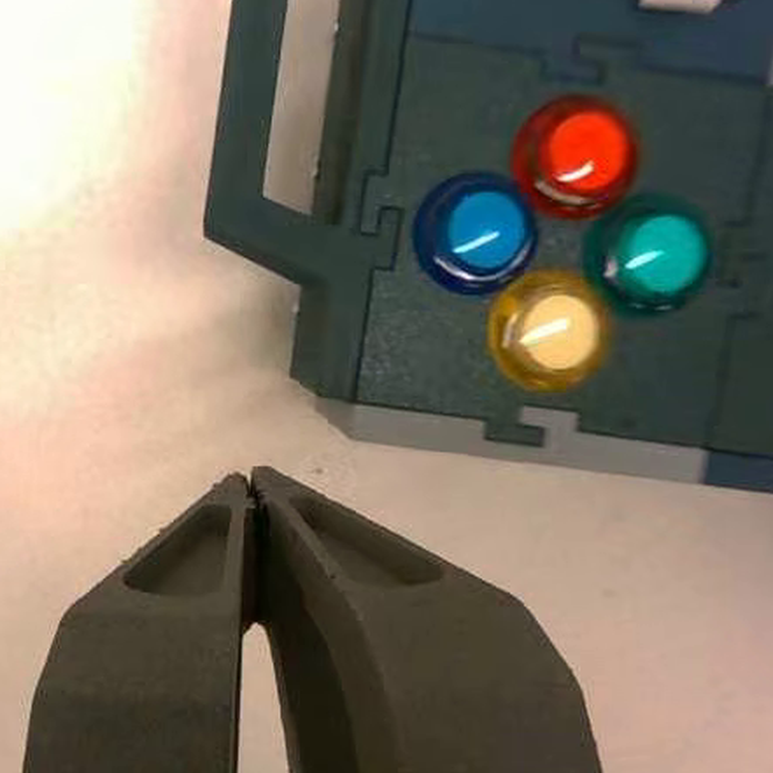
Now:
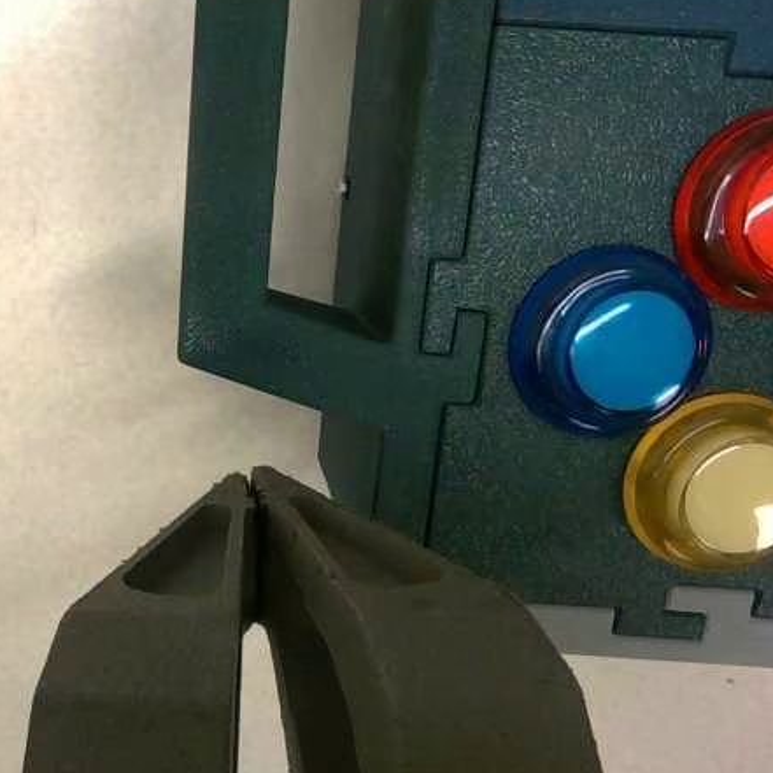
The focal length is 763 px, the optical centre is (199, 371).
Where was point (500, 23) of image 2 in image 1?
[409, 33]
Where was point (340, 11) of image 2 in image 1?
[313, 55]
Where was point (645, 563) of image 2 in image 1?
[502, 384]
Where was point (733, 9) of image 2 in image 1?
[544, 38]
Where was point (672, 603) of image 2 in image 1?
[522, 418]
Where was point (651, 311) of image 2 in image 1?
[501, 213]
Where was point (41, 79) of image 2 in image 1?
[98, 86]
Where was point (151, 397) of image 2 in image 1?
[160, 325]
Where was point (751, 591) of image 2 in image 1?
[574, 412]
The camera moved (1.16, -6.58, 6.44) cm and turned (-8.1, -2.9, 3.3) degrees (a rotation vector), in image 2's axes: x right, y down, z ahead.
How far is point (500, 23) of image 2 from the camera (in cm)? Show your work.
Match in image 1: (409, 33)
Lens distortion: small
With the camera's turn undone = (409, 33) rotated by (8.1, 2.9, -3.3) degrees = (445, -127)
Shift in y = -127 - 23 = -150 px
Pixels from centre = -127 - 371 = -498 px
Depth = (focal length · move down - pixels from centre · move ahead) / shift = (763 · (-6.58) - (-498) · 6.44) / (-150) = (-5020.54 - (-3207.12)) / (-150) = -1813.42 / (-150) = 12.1 cm
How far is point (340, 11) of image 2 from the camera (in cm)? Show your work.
Match in image 1: (313, 55)
Lens distortion: small
With the camera's turn undone = (313, 55) rotated by (8.1, 2.9, -3.3) degrees = (340, -92)
Shift in y = -92 - 11 = -103 px
Pixels from centre = -92 - 371 = -463 px
Depth = (focal length · move down - pixels from centre · move ahead) / shift = (763 · (-6.58) - (-463) · 6.44) / (-103) = (-5020.54 - (-2981.72)) / (-103) = -2038.82 / (-103) = 19.8 cm
